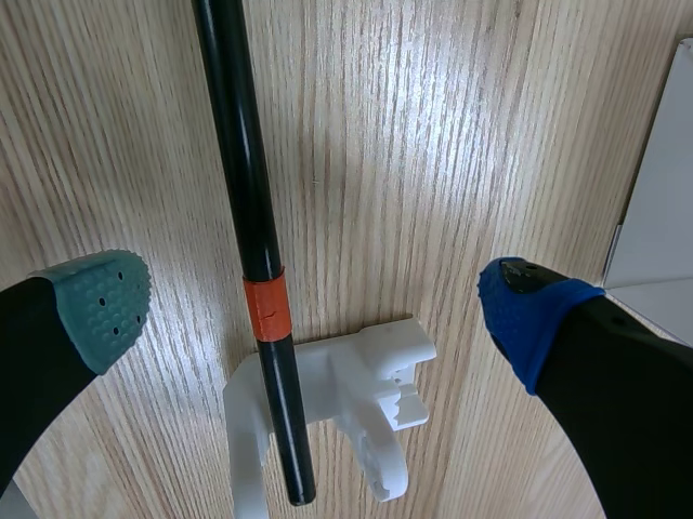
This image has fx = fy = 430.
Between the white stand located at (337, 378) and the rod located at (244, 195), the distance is 9 centimetres.
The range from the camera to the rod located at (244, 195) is 11 centimetres.
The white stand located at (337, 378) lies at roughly 17 centimetres from the camera.
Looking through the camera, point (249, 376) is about 16 centimetres away.
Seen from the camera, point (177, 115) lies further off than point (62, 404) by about 4 centimetres.
